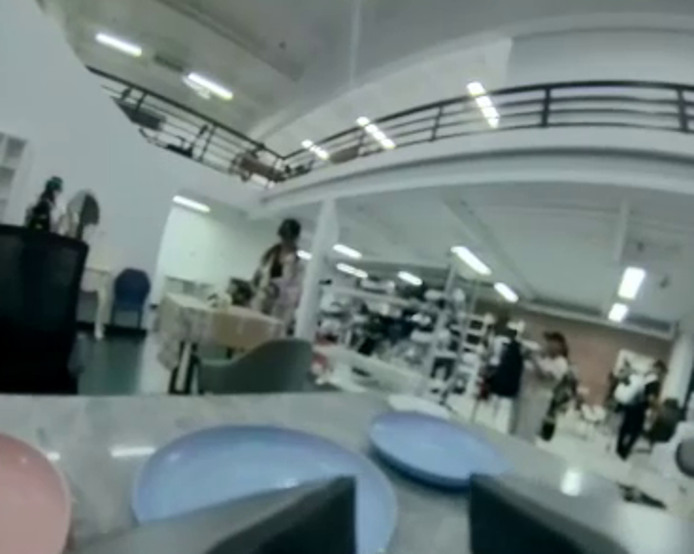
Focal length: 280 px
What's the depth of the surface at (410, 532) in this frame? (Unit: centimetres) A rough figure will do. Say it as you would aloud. twenty-one centimetres
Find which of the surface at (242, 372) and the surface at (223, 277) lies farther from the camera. the surface at (223, 277)
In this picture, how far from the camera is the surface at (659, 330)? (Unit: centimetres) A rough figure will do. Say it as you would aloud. three hundred forty-one centimetres
